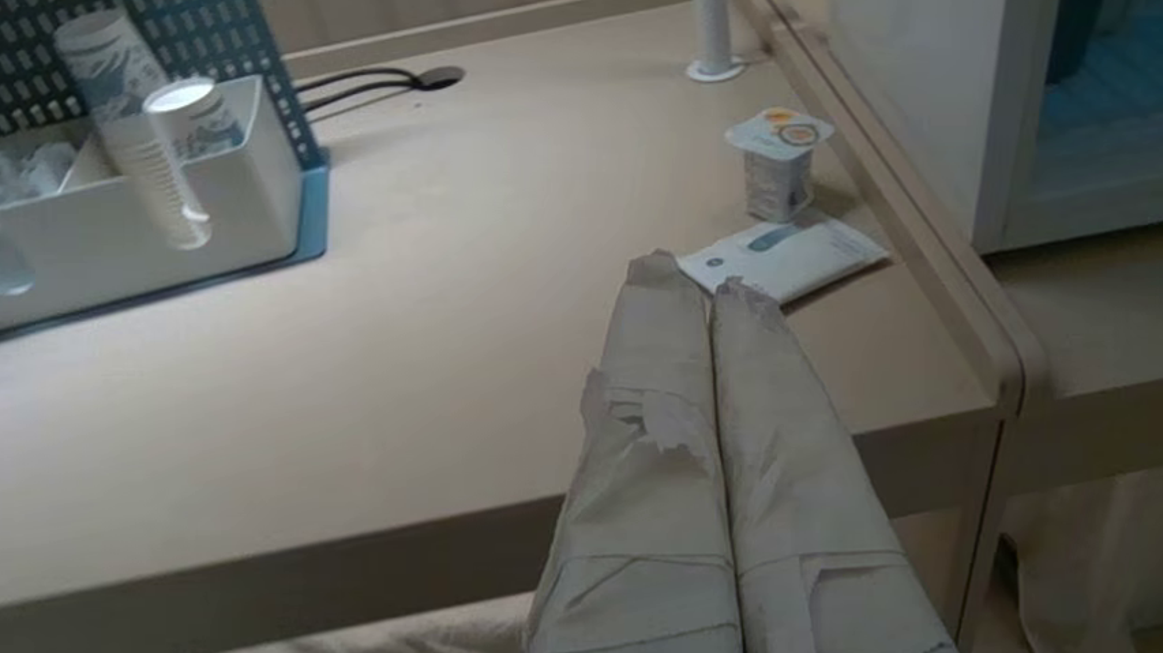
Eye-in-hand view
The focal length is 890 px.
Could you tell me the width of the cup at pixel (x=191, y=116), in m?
approximately 0.053 m
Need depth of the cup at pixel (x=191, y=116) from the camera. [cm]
approximately 65.2 cm
